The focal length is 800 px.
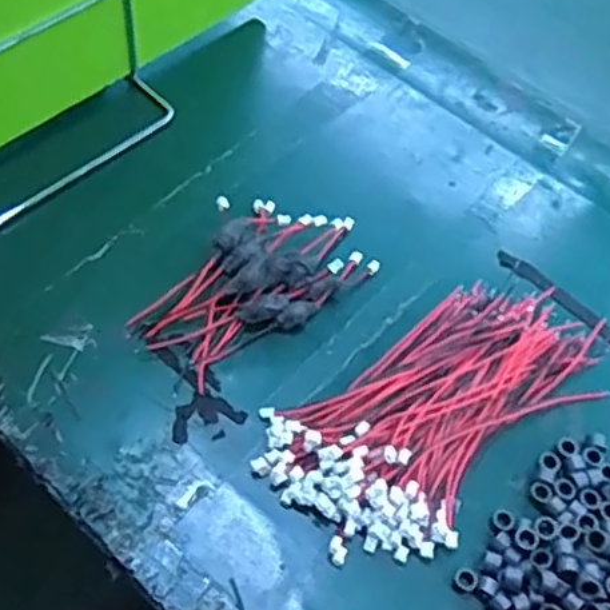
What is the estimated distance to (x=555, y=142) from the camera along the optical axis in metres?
0.534

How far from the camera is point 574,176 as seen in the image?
52.2 cm

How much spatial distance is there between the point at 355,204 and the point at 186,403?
166 millimetres

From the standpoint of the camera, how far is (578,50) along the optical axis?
58.7cm

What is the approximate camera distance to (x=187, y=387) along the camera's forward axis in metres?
0.415

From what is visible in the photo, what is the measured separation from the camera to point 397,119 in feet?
1.741

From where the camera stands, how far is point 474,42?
577 mm

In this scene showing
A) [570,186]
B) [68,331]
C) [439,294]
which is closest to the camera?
[68,331]

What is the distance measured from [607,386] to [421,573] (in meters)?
0.146

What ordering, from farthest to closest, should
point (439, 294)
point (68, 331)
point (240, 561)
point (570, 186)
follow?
1. point (570, 186)
2. point (439, 294)
3. point (68, 331)
4. point (240, 561)

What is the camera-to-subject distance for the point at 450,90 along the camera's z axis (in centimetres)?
55.0

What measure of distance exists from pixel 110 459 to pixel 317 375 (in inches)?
4.58

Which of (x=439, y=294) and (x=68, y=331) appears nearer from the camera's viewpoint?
(x=68, y=331)

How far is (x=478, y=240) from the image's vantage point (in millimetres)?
488

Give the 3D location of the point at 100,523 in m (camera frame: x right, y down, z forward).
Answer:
(-0.097, 0.103, 0.373)

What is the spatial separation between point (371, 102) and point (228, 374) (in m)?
0.221

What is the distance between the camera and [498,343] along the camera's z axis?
0.439 metres

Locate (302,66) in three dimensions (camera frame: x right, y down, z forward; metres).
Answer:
(-0.003, -0.162, 0.546)

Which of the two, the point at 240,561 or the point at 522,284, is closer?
the point at 240,561

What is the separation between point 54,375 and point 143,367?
0.047 m

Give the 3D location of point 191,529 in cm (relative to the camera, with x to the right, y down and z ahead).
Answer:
(-5.5, 10.6, 37.9)

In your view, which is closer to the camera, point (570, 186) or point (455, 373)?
point (455, 373)

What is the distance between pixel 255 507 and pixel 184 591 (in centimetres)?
5.1
